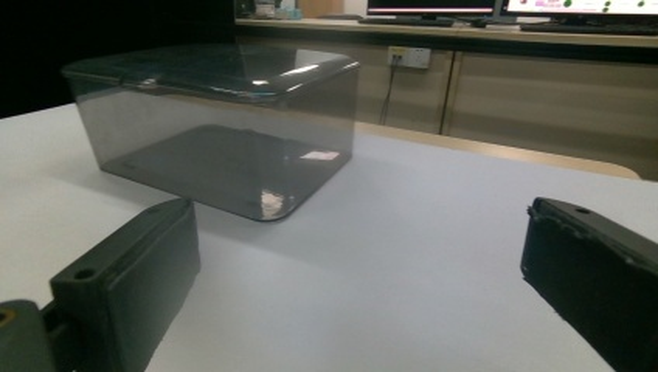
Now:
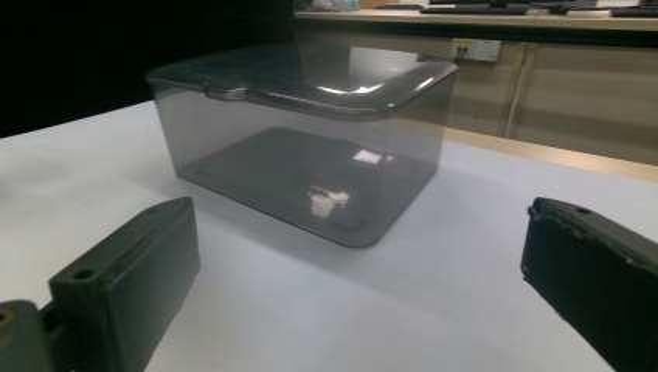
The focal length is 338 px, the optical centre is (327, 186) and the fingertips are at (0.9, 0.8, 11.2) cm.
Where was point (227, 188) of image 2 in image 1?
[151, 178]
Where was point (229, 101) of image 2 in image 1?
[145, 92]
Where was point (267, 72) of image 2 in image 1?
[182, 65]
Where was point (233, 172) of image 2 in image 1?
[156, 162]
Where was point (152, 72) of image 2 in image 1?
[69, 66]
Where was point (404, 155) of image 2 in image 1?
[316, 142]
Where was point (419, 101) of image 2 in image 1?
[324, 91]
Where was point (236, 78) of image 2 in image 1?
[151, 70]
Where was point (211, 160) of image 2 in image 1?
[137, 154]
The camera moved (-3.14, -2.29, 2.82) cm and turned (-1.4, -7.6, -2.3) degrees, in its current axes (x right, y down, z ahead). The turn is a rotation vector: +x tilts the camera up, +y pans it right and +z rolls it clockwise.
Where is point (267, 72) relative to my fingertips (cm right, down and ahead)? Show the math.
In image 1: (182, 65)
Lens distortion: small
Corrected for the turn = (182, 65) rotated by (1.4, 7.6, 2.3) degrees = (236, 57)
Parallax in x = 236 - 267 = -31 px
Pixels from centre = 236 - 327 = -91 px
Depth = (focal length * move right - pixels from centre * move ahead) / parallax = (338 * (-3.14) - (-91) * 2.82) / (-31) = (-1061.32 - (-256.62)) / (-31) = -804.7 / (-31) = 26.0 cm
Right of the camera = (x - centre x) * depth / focal length = (267 - 327) * 26.0 / 338 = -4.6 cm
Down from the camera = (y - centre y) * depth / focal length = (72 - 186) * 26.0 / 338 = -8.8 cm
Offset = (right, down, depth) - fingertips = (-4.6, -8.8, 26.0) - (0.9, 0.8, 11.2) = (-5.5, -9.6, 14.8) cm
Would closing now pinch that exact spot? no
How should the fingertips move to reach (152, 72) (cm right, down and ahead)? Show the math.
In image 1: (69, 66)
Lens distortion: small, but there's too little parallax to triangulate reliably
Estimated depth ≈ 29.6 cm
Right of the camera ≈ -15.5 cm
Down from the camera ≈ -10.1 cm
Offset = (right, down, depth) - fingertips = (-15.5, -10.1, 29.6) - (0.9, 0.8, 11.2) = (-16.4, -10.9, 18.4) cm
Would closing now pinch that exact spot? no
